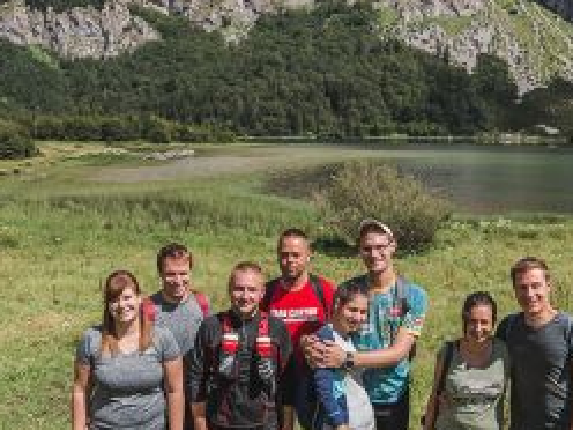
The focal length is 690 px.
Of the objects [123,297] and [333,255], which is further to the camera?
[333,255]

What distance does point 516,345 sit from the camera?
21.2ft

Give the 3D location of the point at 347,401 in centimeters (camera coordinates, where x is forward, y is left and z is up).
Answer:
(648, -59, -174)

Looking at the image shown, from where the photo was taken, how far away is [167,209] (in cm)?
4603

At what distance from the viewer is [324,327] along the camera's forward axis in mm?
6537

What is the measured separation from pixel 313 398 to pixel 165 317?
5.61 ft

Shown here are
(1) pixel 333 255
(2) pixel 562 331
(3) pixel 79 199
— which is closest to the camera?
(2) pixel 562 331

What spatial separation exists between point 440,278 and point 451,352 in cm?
1899

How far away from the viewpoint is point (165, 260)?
7.37 metres

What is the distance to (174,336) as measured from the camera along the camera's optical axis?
6988 millimetres

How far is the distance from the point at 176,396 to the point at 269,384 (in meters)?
0.95

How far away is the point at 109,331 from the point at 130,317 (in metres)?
0.28

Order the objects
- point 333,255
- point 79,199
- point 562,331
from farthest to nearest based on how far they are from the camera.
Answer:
point 79,199
point 333,255
point 562,331

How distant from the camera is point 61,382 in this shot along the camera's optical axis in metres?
12.9

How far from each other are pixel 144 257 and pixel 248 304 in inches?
910

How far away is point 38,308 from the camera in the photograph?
18.9 metres

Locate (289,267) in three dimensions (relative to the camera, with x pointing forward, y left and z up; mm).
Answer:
(6888, -57, -518)

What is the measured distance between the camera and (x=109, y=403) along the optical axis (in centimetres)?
665

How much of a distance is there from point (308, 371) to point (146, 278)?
17.4 meters

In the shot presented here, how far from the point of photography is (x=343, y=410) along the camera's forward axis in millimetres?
6406

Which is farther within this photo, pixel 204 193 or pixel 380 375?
pixel 204 193

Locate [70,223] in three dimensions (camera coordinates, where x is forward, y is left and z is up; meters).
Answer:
(40.52, 12.18, -0.46)

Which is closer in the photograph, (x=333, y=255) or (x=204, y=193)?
(x=333, y=255)
